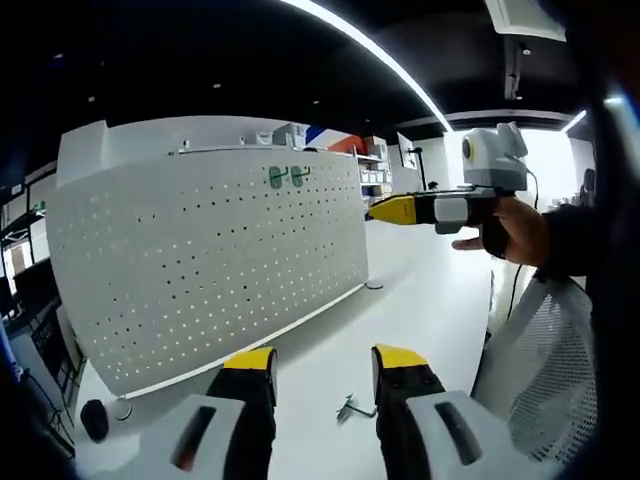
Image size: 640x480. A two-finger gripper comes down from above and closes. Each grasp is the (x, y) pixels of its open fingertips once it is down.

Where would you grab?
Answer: [[324, 425], [362, 390]]

